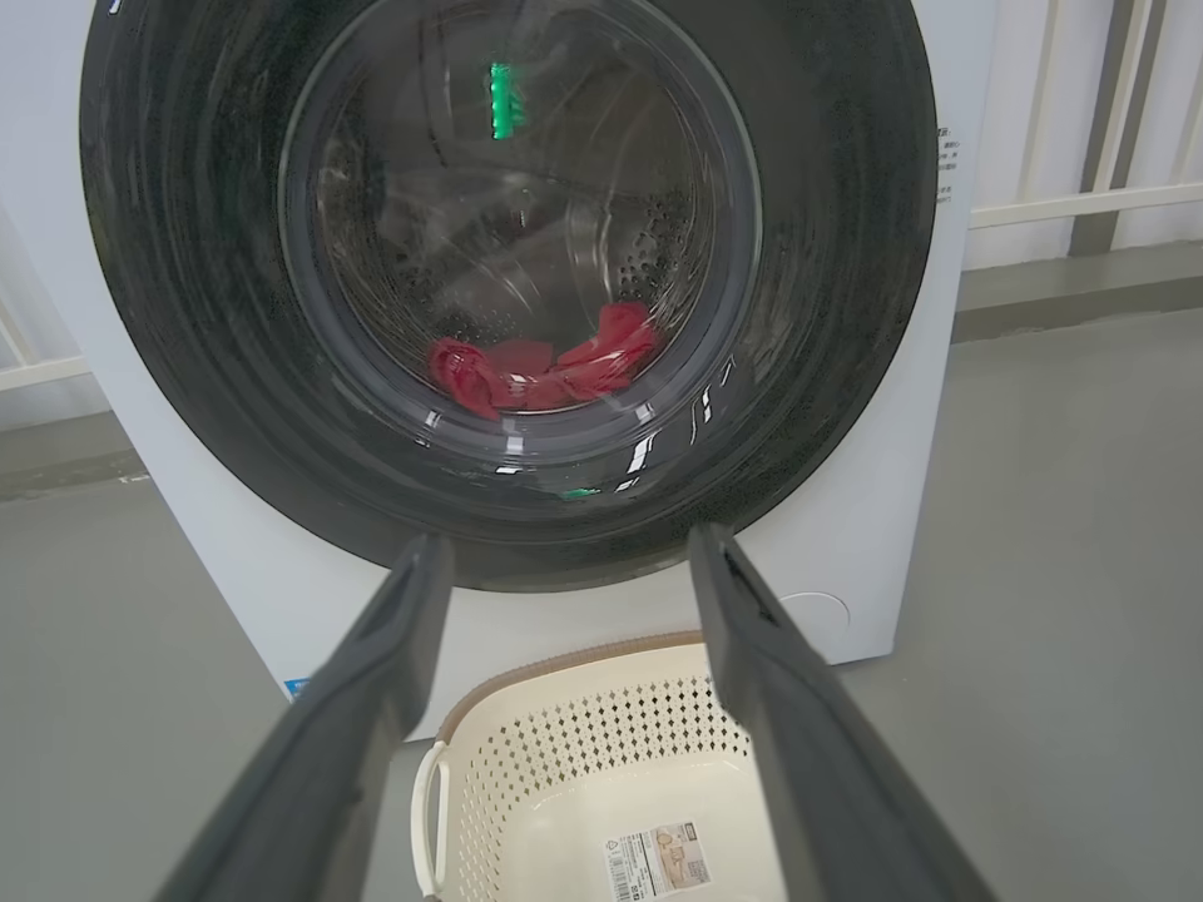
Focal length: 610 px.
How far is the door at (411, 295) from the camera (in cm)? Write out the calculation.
True span ≈ 43.4 cm
Endpoints: (112, 295), (915, 295)
Apparent span = 915 − 112 = 803 px
Distance = focal length × true span ÷ apparent span = 610 × 43.4 ÷ 803 = 33.0 cm
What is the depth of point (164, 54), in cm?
26.5
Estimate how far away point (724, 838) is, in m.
0.480
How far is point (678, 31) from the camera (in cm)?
31.5
